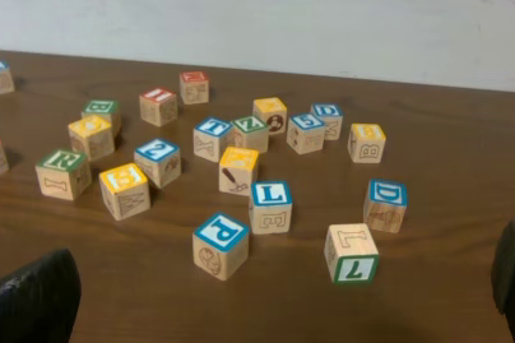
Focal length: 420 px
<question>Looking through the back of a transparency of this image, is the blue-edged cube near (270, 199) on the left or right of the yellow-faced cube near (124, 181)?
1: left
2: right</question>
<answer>1</answer>
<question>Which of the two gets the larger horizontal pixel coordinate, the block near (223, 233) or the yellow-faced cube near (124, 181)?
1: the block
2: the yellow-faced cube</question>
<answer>1</answer>
